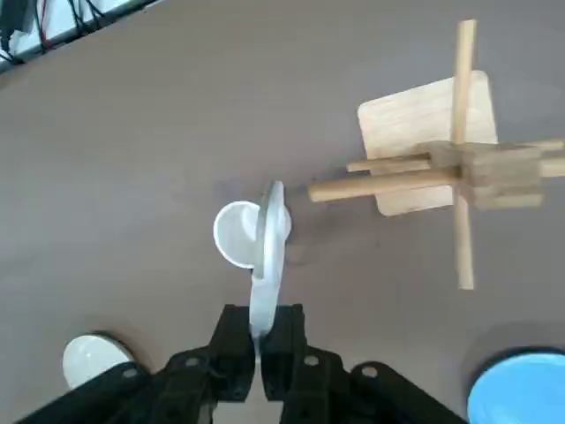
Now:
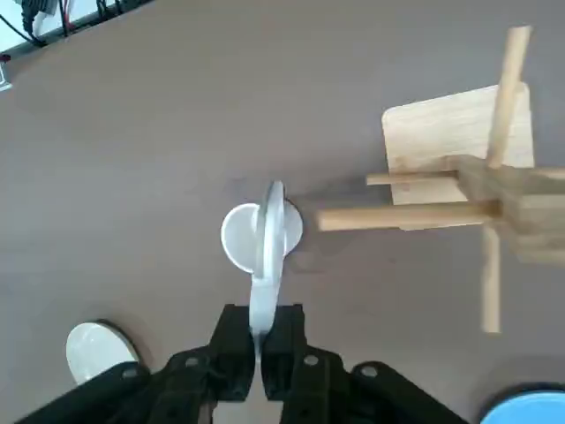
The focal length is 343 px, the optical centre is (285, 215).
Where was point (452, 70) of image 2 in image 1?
[418, 64]
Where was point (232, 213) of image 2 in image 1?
[222, 212]
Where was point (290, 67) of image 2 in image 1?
[267, 71]
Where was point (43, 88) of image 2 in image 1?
[24, 106]
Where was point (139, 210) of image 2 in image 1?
[129, 219]
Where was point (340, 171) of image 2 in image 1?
[322, 166]
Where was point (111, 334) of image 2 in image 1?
[110, 346]
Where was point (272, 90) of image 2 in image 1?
[252, 94]
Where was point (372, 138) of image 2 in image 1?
[350, 132]
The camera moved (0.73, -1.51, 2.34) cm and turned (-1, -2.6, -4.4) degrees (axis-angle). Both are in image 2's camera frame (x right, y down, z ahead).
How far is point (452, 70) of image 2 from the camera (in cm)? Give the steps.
Same point in image 1: (418, 64)
Lens distortion: small
With the camera's turn undone = (418, 64) rotated by (1, 2.6, 4.4) degrees = (449, 65)
Parallax in y = 65 - 70 = -5 px, too small to triangulate
Depth ≈ 40.6 cm
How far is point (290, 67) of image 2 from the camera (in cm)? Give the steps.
Same point in image 1: (267, 71)
Lens distortion: small
With the camera's turn undone = (267, 71) rotated by (1, 2.6, 4.4) degrees = (294, 64)
Parallax in x = 294 - 290 = 4 px, too small to triangulate
Depth ≈ 47.4 cm
